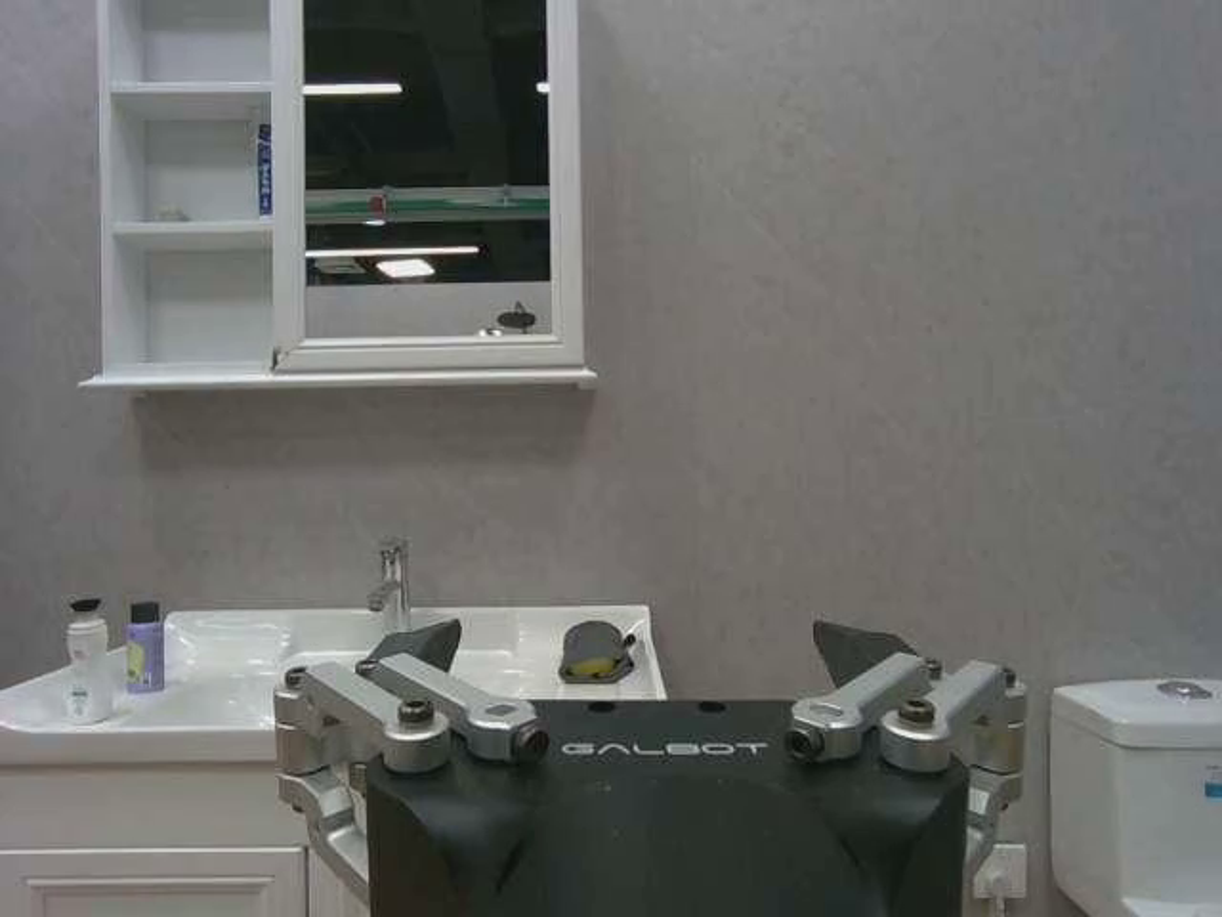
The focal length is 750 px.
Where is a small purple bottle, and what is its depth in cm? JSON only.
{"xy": [146, 631], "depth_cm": 100.4}
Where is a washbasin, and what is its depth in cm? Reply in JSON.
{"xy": [226, 658], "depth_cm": 118.5}
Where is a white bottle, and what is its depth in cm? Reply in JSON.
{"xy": [90, 686], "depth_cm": 88.3}
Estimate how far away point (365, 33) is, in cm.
115.7
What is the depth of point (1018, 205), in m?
1.243
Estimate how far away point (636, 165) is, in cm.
123.9
